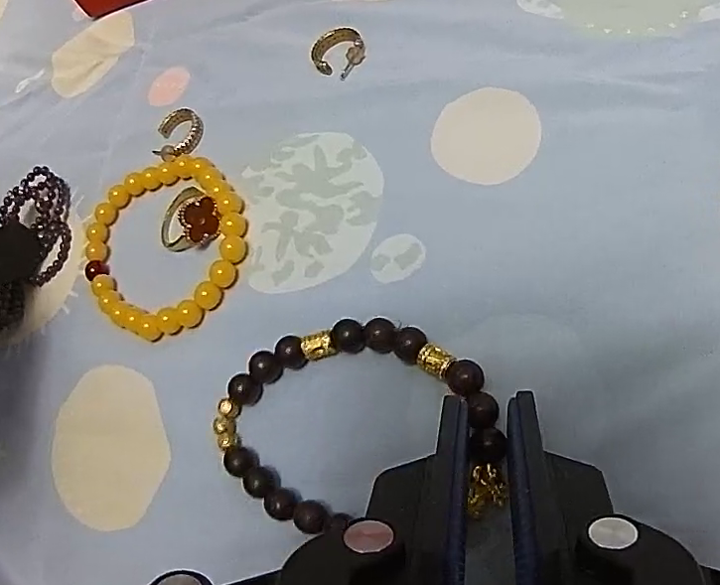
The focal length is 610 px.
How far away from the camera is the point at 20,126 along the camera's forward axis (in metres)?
0.26

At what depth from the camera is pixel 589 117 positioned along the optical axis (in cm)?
14.8

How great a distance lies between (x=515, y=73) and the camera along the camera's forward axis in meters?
0.16

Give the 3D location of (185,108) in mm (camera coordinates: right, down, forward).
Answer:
(-64, -63, 205)

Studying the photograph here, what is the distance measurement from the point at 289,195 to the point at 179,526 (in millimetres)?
96

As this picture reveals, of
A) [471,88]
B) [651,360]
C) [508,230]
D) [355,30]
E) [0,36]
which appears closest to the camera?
[651,360]

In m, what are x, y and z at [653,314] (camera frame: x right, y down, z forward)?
(0.064, 0.005, 0.124)

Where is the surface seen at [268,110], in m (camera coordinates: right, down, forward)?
(-0.031, -0.058, 0.192)

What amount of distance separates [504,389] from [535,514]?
50 mm

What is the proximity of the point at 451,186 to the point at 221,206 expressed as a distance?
6.8cm

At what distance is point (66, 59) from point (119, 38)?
0.04 meters

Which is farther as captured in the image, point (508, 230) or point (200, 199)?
point (200, 199)

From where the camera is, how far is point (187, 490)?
152 mm

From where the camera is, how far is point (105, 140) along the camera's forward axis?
0.22m

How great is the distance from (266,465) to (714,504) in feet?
0.34

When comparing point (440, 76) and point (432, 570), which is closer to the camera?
point (432, 570)

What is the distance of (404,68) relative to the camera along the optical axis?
178mm

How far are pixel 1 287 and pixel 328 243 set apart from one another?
0.445 ft

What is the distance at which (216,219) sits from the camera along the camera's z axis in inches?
7.08

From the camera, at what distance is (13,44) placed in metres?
0.30

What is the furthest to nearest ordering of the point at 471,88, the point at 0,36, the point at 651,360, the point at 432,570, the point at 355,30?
the point at 0,36
the point at 355,30
the point at 471,88
the point at 651,360
the point at 432,570

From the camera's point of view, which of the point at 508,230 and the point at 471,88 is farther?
the point at 471,88

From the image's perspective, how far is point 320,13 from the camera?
0.20 m
